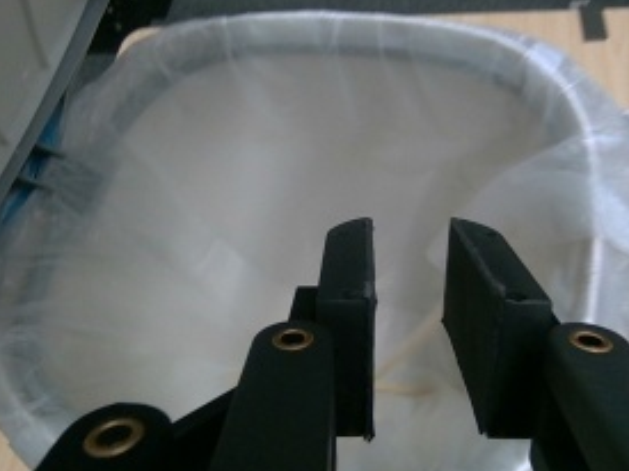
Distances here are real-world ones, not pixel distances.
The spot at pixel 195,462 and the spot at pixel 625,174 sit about 15.1 cm from each other.
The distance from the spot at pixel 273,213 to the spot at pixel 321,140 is 6.4 cm.
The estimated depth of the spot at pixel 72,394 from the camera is 18.0 cm.
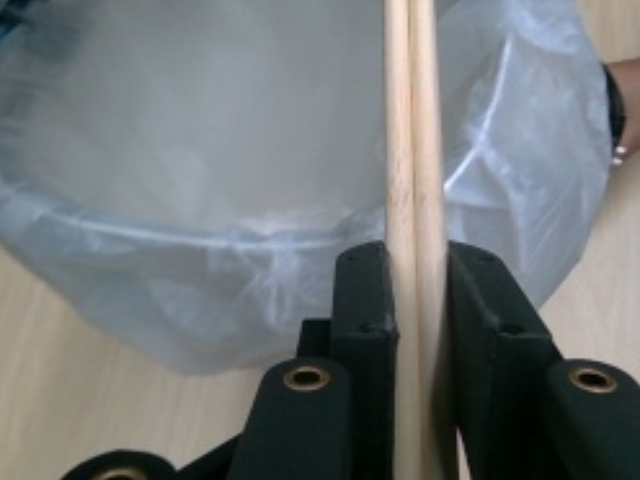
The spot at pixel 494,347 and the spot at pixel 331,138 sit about 31.8 cm from each other.
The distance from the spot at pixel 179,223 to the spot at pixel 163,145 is 4.7 cm.
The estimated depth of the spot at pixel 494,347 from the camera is 7.2 cm.
